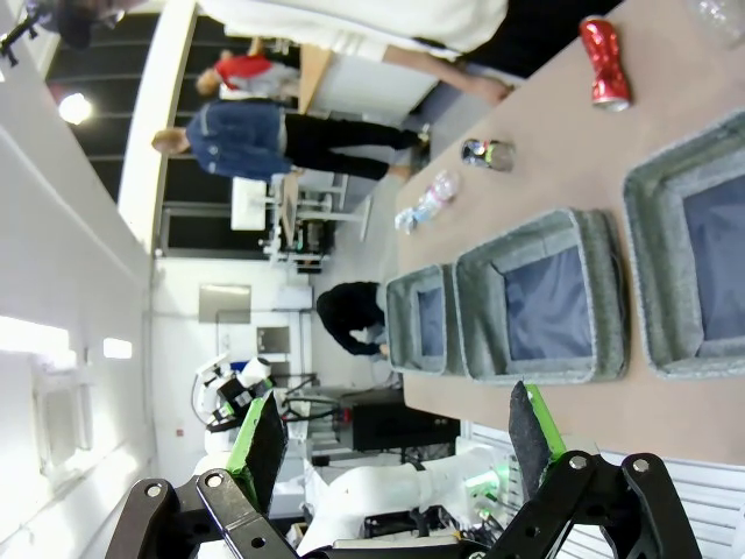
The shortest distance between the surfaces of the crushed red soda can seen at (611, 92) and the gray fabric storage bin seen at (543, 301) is 13.5 cm.
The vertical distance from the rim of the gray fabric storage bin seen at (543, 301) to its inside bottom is 7.6 cm.
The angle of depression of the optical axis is 19 deg.
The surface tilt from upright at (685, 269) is 77 deg.
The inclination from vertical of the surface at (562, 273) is 89 deg.
